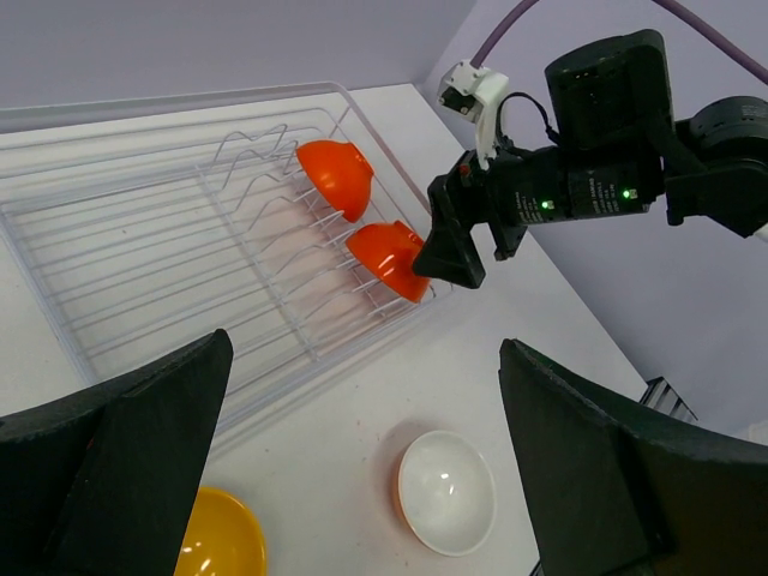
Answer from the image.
1. Does the orange bowl at pixel (337, 168) lie on the left-hand or right-hand side of the gripper?
Left
2. sideways offset the yellow bowl at pixel (222, 545) vs gripper
Answer in centimetres.
12.0 centimetres to the left
3. For alignment with the rack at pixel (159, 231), would you move the gripper left or right?
Left
4. How far is the white-inside bowl at pixel (447, 491) from the end effector fingertips, in centimetres?
43.1 centimetres
5. What distance is the yellow bowl at pixel (222, 545) from the camera at, in centimetres?
36.8 centimetres
6. how far is the rack in front of gripper along the direction its pointing
Answer in centimetres.
28.7 centimetres
